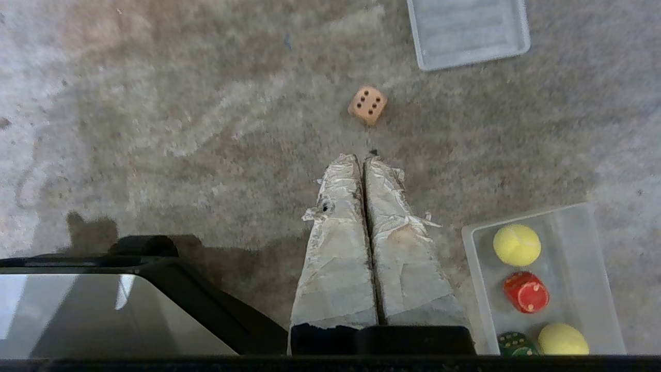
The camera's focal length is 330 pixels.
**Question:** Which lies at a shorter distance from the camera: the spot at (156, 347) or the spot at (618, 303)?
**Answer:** The spot at (156, 347)

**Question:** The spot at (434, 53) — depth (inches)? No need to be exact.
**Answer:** Approx. 22 inches

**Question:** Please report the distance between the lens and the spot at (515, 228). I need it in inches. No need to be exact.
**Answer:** Approx. 20 inches

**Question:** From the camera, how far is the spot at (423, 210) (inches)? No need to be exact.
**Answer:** Approx. 22 inches

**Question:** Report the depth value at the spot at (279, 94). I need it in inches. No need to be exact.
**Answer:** Approx. 23 inches

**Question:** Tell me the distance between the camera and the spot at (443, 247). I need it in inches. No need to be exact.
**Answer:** Approx. 22 inches

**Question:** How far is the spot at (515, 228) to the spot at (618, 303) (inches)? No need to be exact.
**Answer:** Approx. 9 inches

